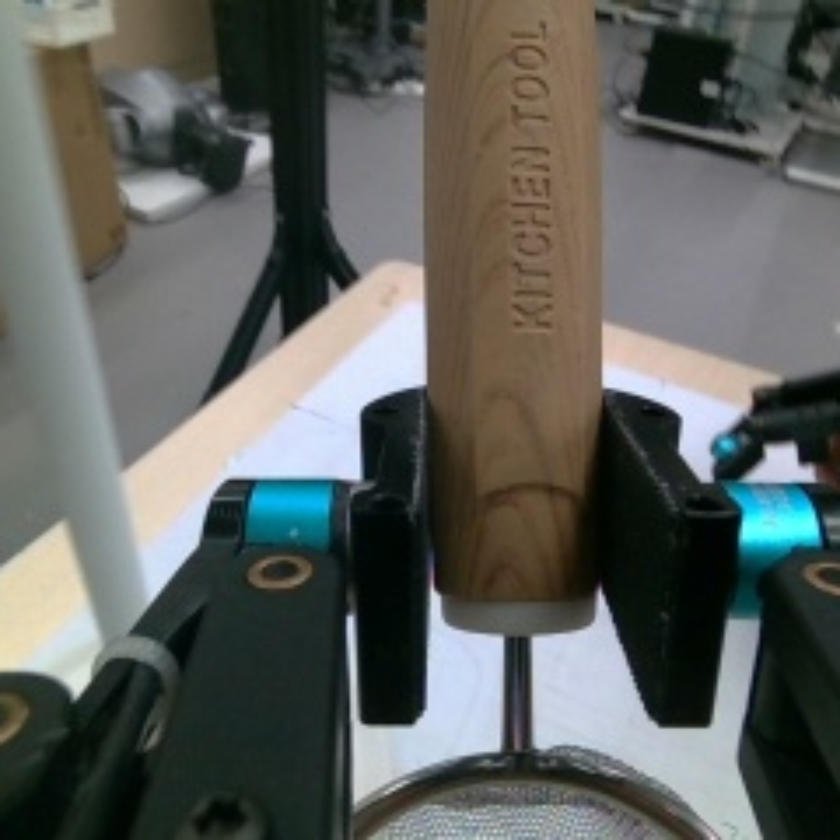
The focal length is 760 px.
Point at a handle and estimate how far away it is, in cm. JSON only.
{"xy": [509, 47], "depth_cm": 9.3}
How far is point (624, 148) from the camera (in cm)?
327.4
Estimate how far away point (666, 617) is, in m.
0.08
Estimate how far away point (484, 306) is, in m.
0.10
